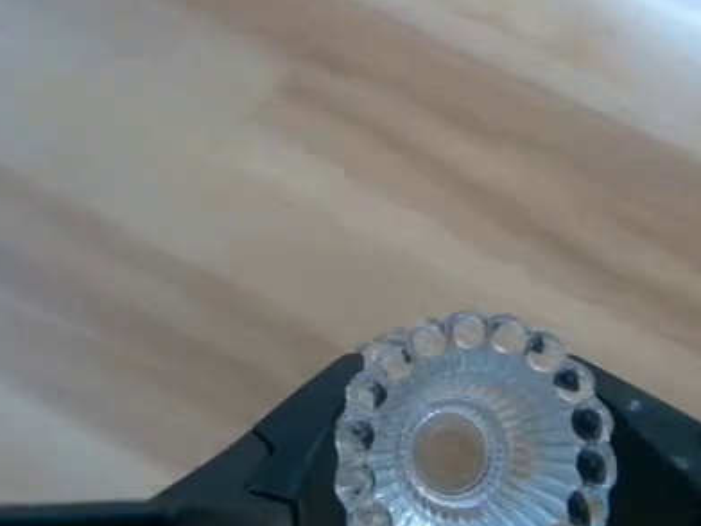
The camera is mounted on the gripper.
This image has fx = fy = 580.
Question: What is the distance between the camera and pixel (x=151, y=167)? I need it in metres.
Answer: 0.201 m.

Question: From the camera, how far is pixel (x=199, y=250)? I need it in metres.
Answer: 0.191 m.

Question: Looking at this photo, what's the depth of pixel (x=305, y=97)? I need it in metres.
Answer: 0.207 m.

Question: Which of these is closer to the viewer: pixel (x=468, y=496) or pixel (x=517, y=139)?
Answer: Pixel (x=468, y=496).

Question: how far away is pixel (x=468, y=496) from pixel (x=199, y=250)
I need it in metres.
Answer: 0.132 m.

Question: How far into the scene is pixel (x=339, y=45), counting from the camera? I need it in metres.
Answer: 0.214 m.

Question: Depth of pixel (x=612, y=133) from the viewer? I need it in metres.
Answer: 0.197 m.

